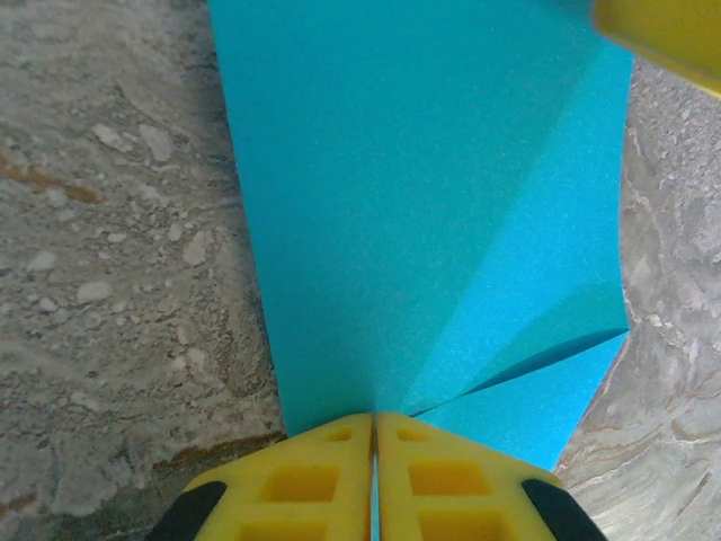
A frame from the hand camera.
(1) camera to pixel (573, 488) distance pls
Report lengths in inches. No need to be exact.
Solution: 5 in
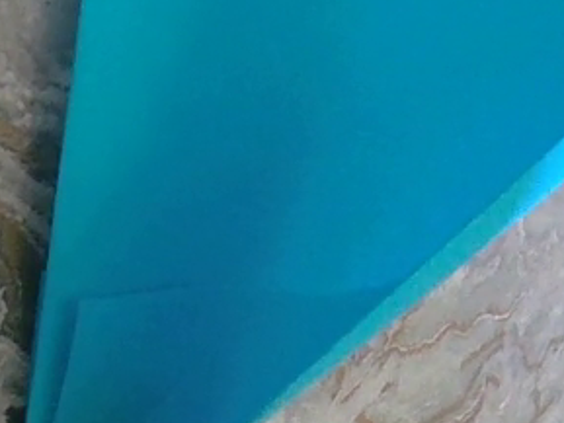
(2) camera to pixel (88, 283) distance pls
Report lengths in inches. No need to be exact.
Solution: 3 in
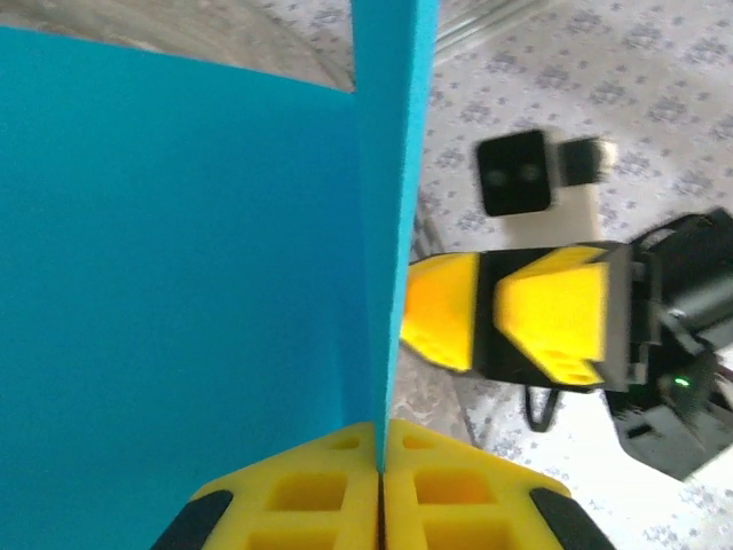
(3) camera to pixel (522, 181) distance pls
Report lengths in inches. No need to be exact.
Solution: 9 in
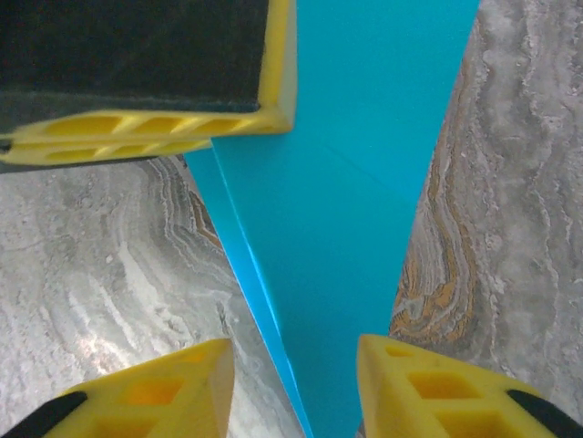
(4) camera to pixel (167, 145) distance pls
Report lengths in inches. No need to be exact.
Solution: 3 in
